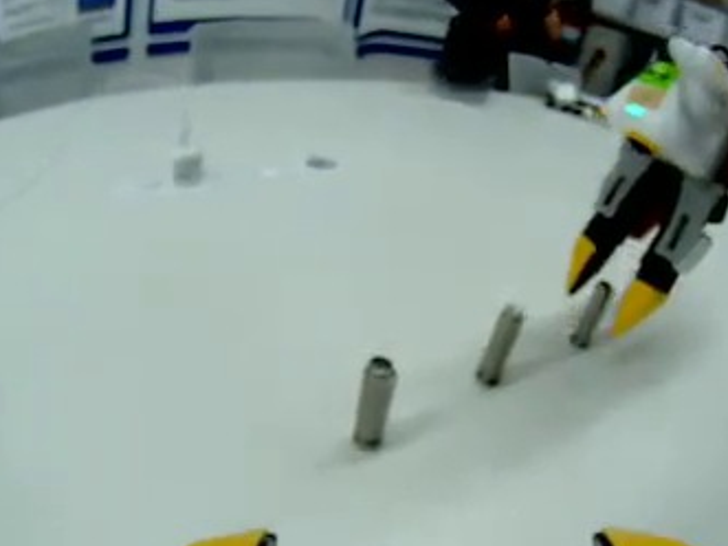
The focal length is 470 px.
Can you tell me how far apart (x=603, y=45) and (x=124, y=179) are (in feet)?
11.572

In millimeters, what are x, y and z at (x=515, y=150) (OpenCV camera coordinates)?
(263, -221, 779)

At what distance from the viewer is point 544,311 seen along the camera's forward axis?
0.366 m

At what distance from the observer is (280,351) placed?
0.969 feet

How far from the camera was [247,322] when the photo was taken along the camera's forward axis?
0.314m

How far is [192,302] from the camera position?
12.79 inches

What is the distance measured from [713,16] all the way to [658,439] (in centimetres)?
261.1

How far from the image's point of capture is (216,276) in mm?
355

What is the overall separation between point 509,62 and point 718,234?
3.297 feet

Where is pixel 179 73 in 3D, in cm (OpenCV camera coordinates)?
(-86.6, -91.9, 189.8)

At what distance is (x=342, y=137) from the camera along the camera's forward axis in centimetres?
69.4

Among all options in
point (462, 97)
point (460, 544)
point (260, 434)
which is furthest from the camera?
point (462, 97)

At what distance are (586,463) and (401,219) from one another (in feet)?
0.997

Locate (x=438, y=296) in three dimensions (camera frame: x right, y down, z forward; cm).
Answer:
(5.9, 1.8, 36.7)

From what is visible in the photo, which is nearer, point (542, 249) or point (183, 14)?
point (542, 249)

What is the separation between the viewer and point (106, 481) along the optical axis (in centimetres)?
19.8

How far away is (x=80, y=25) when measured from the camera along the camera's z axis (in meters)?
1.434

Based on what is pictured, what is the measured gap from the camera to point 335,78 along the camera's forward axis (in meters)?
1.154

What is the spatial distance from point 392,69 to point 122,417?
251.0cm

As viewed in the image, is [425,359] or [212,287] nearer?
[425,359]

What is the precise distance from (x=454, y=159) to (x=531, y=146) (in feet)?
0.832

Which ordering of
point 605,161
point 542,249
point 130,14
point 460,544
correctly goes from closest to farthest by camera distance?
point 460,544 → point 542,249 → point 605,161 → point 130,14

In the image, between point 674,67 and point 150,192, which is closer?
point 674,67
